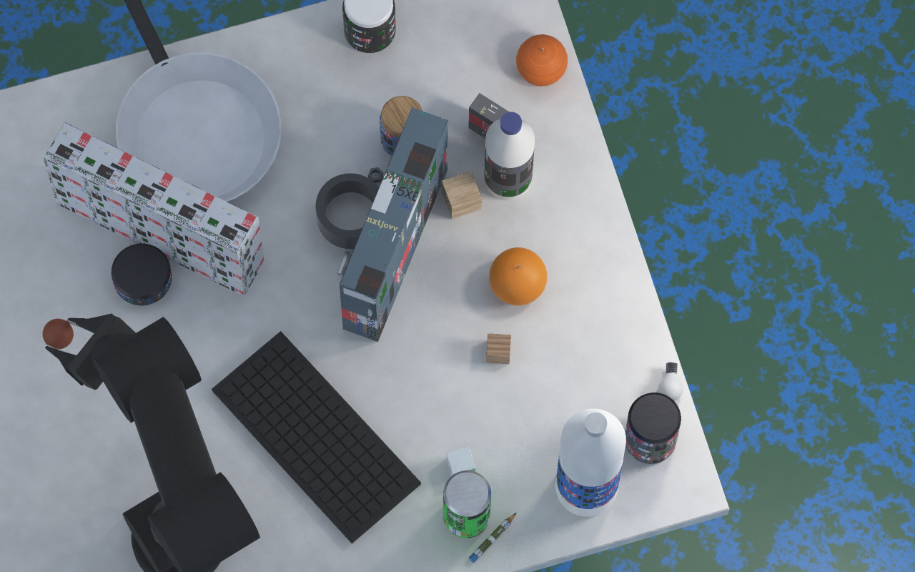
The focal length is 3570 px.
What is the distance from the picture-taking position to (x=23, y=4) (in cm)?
598.6

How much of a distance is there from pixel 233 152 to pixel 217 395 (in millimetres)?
372

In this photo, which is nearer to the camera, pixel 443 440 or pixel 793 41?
pixel 443 440

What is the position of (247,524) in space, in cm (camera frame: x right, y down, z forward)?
(-26.6, 30.2, 452.0)

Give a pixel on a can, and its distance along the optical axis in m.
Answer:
(141,274), 5.101 m

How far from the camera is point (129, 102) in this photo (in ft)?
17.010

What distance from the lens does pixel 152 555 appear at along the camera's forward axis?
4.863 m

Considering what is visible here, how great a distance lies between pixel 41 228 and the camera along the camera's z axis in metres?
5.160

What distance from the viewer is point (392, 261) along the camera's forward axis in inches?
194.96

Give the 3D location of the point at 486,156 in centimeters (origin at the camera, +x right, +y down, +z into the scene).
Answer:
(4.1, -18.3, 507.7)

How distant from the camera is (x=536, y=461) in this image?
5050 mm

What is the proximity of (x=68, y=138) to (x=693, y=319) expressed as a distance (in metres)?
1.257

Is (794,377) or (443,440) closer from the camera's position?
(443,440)

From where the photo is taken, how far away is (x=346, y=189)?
5169 millimetres

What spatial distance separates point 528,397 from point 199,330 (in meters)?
0.480

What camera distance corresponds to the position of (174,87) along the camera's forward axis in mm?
5228

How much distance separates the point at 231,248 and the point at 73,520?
0.448m

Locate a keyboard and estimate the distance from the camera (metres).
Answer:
(316, 437), 5.042 metres

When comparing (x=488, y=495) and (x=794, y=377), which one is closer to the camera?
(x=488, y=495)
